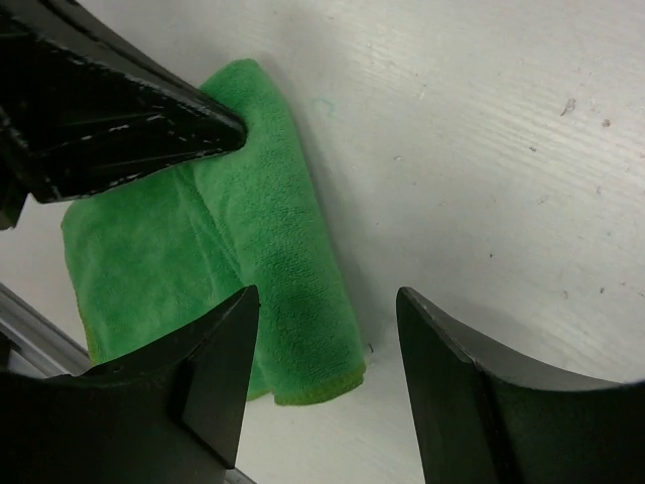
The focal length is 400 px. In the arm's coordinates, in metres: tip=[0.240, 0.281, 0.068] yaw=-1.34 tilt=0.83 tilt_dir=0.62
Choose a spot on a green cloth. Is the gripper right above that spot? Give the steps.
Green cloth: pixel (287, 251)
Where the gripper would land: (370, 270)
Gap right in the image ≈ -0.027 m
Gap up in the image ≈ 0.012 m
Image right, in the arm's axes = (cos(yaw), sin(yaw)) = (cos(-1.34), sin(-1.34)) = (0.229, -0.973)
Image up, in the arm's axes = (-sin(yaw), cos(yaw)) = (0.973, 0.229)
Move = gap right × image right + gap up × image up = -0.027 × (0.229, -0.973) + 0.012 × (0.973, 0.229) = (0.005, 0.029) m
New position = tip + move = (0.240, 0.281) + (0.005, 0.029) = (0.245, 0.310) m
Length of the move = √(0.005² + 0.029²) = 0.029 m
Lined up (within 0.02 m)? 0.029 ≥ 0.02, so no
